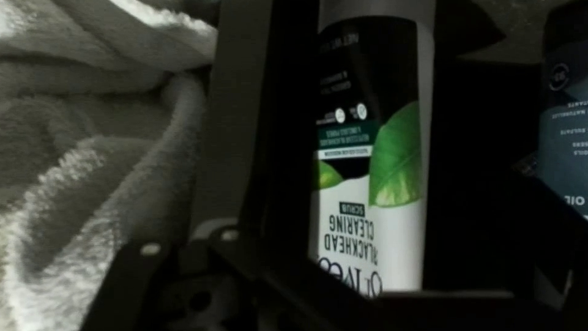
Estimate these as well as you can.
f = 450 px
[request] Estimate the distance that separates the dark shelf post at (245, 61) and the spot at (57, 236). Use inches.
[reply] ~3 in
[request] Estimate the distance that separates the pale fluffy cloth at (89, 183) and the spot at (576, 14). Use inches.
[reply] ~8 in
[request] Estimate the distance that separates the spot at (541, 131) and the spot at (86, 329). Use inches.
[reply] ~7 in
